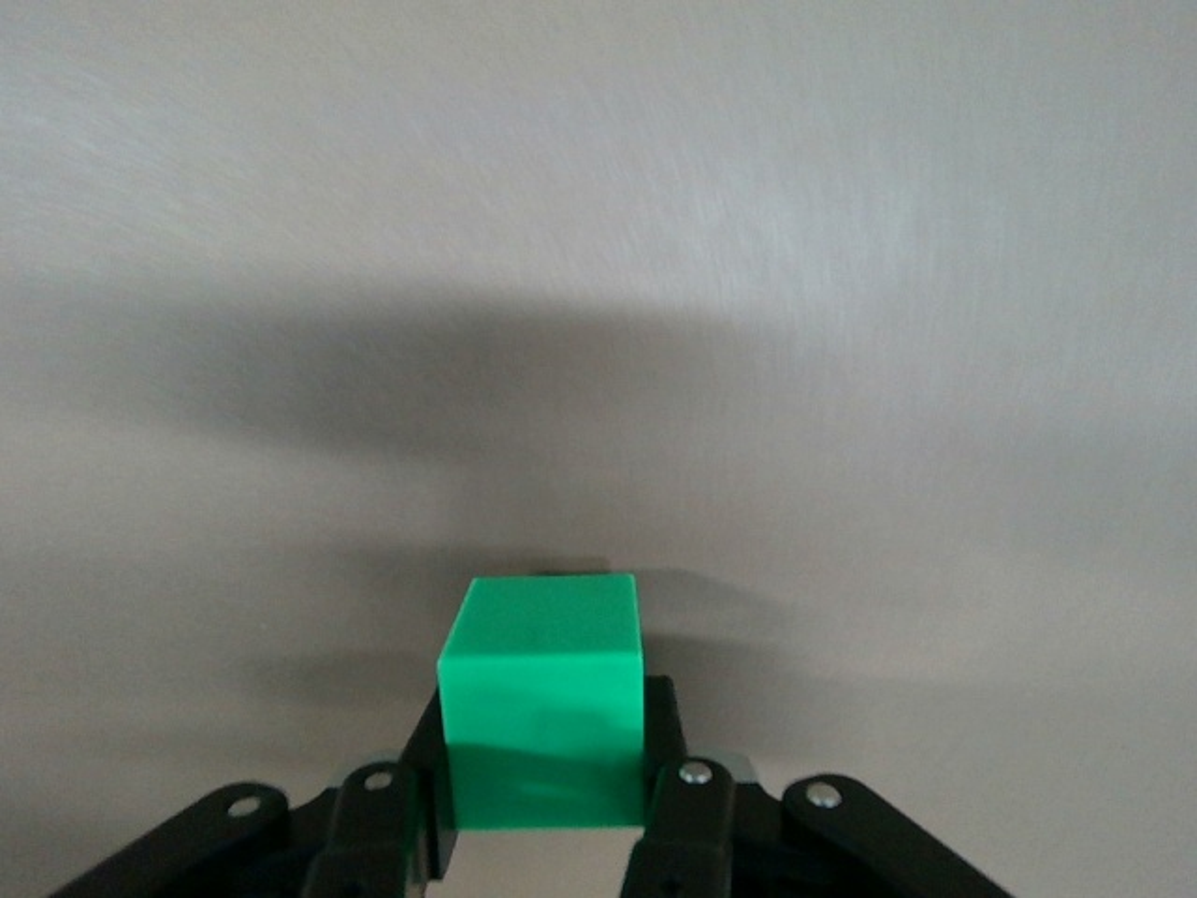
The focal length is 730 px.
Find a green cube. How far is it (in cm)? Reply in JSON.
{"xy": [543, 659], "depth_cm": 12.3}
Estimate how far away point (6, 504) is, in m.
0.166
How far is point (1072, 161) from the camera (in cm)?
14.3
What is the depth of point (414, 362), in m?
0.156
